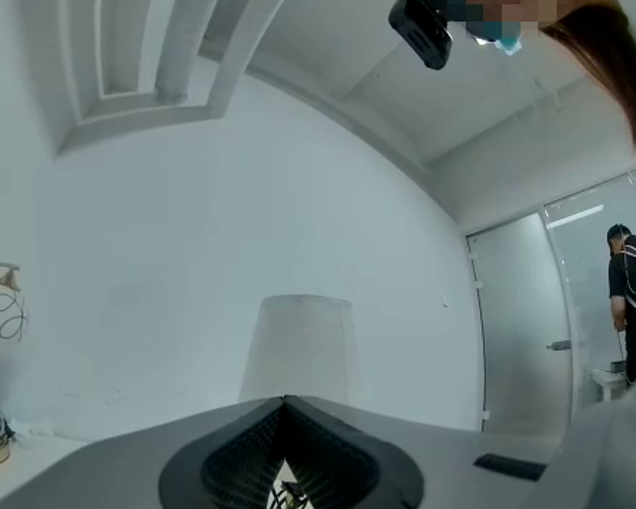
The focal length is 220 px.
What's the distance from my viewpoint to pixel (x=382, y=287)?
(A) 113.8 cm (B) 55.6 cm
A
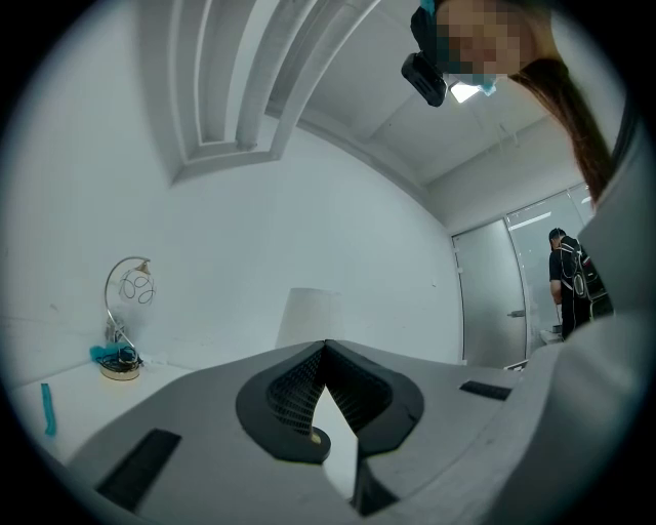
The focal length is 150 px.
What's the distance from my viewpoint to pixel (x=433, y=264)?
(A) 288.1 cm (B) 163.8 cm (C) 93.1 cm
B
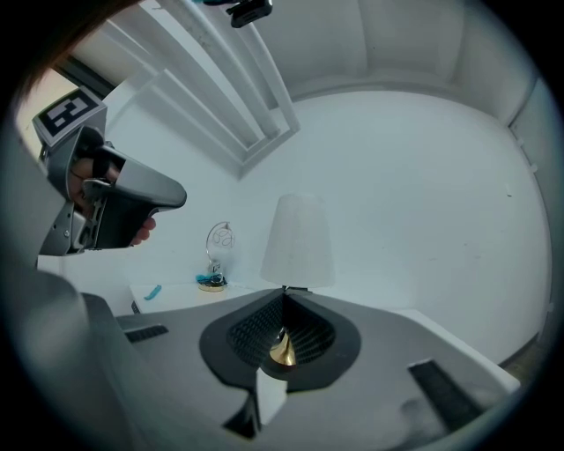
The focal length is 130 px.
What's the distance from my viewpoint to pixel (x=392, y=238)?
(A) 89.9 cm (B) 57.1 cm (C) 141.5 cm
B
